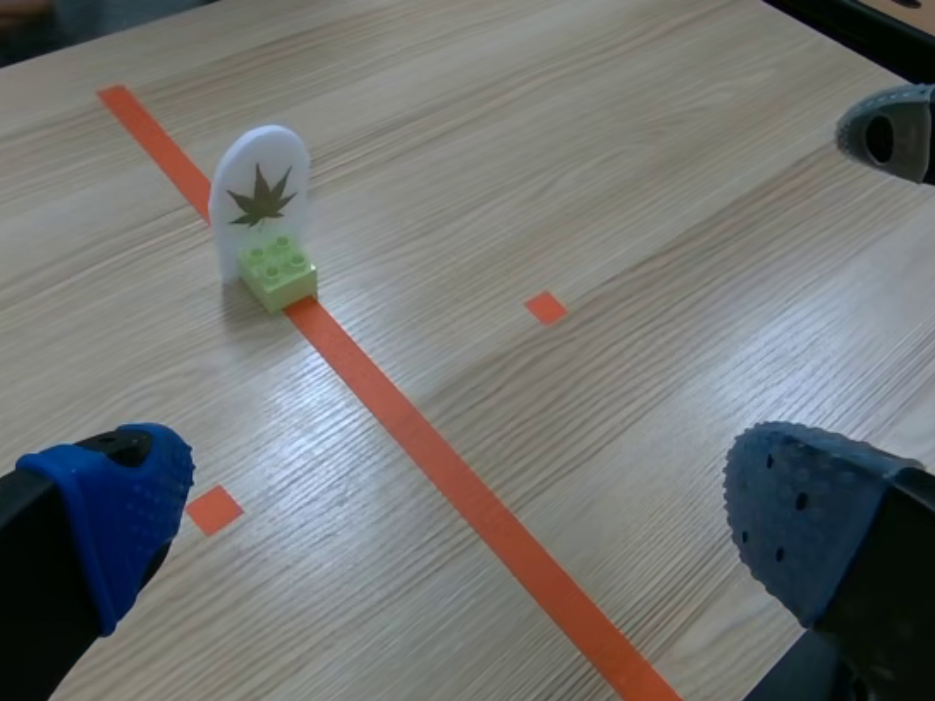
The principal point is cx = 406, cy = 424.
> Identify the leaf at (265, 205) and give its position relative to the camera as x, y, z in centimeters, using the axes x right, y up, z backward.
-7.4, 11.6, -35.3
